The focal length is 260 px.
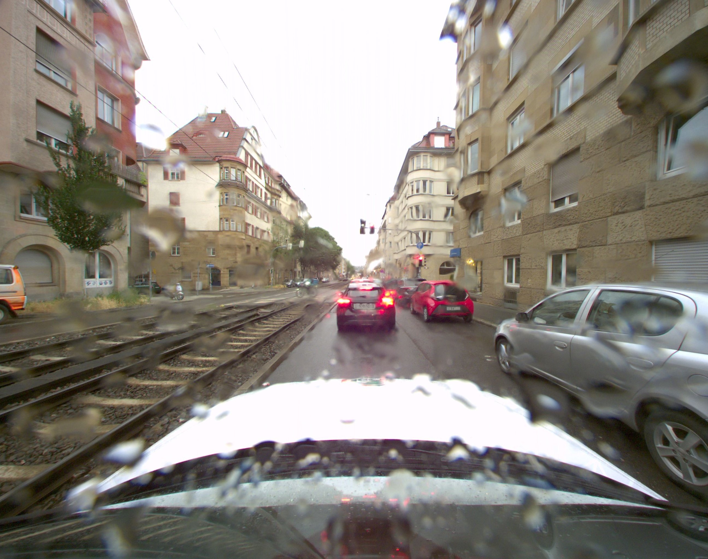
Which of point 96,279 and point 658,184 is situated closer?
point 658,184

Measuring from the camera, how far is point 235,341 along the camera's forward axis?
279 inches

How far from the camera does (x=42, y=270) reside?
1388 cm

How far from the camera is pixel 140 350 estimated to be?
546 cm

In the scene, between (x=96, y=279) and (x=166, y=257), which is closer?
(x=96, y=279)

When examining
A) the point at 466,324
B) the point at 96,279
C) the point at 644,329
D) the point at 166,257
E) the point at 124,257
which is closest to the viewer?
the point at 644,329

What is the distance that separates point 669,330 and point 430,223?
109 feet

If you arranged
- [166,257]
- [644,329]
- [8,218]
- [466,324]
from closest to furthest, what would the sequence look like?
[644,329]
[466,324]
[8,218]
[166,257]

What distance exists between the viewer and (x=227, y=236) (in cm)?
3395

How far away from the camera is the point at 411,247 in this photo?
34.5 m

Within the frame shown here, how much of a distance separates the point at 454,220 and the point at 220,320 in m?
16.2

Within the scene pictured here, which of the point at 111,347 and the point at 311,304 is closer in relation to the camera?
the point at 111,347

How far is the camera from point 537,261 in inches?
400

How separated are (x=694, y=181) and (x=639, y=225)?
4.17 ft

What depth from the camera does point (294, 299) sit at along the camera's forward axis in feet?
60.5

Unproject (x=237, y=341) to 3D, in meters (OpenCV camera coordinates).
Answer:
(-3.28, 1.69, 7.14)

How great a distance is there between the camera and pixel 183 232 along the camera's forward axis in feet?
113

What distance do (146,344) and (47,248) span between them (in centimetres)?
1450

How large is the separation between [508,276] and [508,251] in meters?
1.20

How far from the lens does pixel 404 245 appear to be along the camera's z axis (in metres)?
41.5

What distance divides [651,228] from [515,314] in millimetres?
5480

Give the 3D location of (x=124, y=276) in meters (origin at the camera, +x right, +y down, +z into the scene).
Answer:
(-16.08, -0.10, 18.15)

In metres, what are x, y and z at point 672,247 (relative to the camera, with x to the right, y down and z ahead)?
(6.96, -0.66, 5.89)
